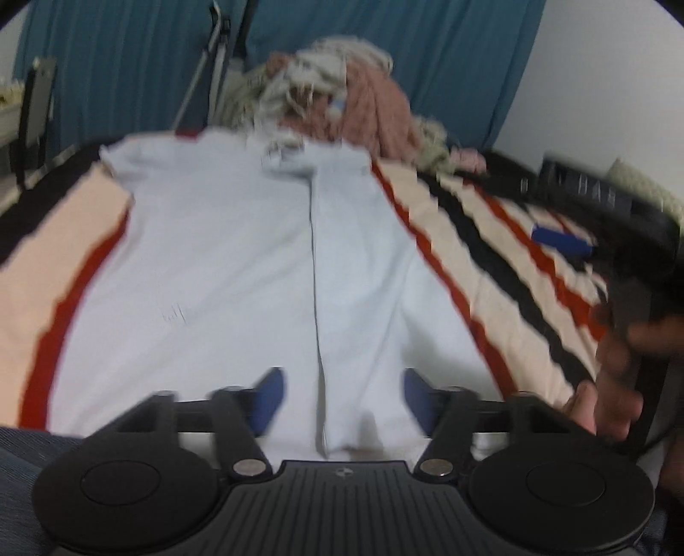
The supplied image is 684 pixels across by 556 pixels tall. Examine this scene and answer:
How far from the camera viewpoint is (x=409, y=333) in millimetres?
326

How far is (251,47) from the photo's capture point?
4.099 ft

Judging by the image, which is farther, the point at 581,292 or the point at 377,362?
the point at 581,292

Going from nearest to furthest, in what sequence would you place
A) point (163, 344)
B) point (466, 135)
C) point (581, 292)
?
point (163, 344)
point (581, 292)
point (466, 135)

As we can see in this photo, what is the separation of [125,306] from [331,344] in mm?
197

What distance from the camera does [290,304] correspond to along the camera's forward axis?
30.9 centimetres

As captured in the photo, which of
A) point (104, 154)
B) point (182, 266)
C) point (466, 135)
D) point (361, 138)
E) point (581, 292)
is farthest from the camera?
point (466, 135)

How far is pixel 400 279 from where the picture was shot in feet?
1.31

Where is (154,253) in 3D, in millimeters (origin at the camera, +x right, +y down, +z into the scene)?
(-218, -54, 318)

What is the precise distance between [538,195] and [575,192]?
0.03m

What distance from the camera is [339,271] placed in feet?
1.20

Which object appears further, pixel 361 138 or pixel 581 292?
pixel 361 138

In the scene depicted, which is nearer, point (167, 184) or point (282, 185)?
point (167, 184)

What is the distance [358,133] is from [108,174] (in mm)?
991

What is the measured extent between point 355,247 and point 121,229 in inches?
12.43

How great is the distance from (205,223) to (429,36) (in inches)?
78.27

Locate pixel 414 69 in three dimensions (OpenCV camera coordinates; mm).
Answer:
(430, -1438, 1586)

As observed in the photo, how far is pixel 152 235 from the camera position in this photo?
0.34 metres

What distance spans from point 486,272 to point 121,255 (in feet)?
1.92

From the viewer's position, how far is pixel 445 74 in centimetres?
163.7

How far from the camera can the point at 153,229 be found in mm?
350

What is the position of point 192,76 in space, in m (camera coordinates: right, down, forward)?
(-0.805, -1.178, 1.239)

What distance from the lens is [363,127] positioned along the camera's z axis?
1169mm
